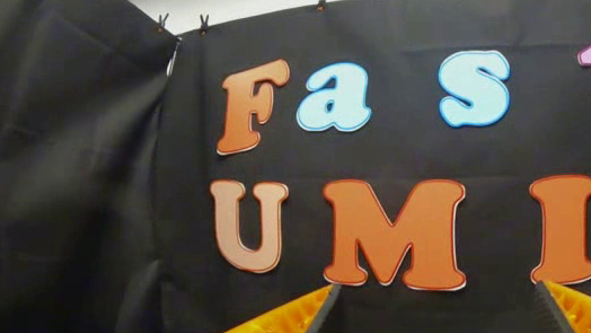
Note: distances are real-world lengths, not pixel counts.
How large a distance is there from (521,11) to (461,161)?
54.0cm

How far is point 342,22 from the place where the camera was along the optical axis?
3.510 ft

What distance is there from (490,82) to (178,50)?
1176 mm

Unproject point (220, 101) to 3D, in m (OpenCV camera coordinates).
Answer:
(-0.261, -0.236, 1.206)

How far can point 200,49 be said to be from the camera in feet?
4.403

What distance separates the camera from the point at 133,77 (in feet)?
4.113

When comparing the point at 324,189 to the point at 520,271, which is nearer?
the point at 520,271

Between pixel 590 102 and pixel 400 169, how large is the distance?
1.665ft

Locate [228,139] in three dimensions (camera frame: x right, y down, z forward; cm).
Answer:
(-21.2, -8.9, 113.3)

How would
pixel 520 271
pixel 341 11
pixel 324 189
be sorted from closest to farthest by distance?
pixel 520 271 → pixel 324 189 → pixel 341 11

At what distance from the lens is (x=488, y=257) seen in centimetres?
69.4

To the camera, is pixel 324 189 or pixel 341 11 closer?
pixel 324 189

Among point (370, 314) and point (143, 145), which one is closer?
point (370, 314)

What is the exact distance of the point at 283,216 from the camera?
964mm

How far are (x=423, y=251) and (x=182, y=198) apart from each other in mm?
757

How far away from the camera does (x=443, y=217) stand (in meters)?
0.762

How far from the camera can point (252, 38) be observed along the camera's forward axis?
1241mm

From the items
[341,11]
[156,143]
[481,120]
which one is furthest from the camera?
[156,143]

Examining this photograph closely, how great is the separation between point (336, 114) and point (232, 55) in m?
0.527

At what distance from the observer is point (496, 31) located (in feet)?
2.679

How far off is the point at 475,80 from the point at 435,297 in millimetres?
608

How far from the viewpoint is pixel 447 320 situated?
0.708 meters

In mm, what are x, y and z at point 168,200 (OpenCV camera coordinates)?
(-431, 130, 1174)
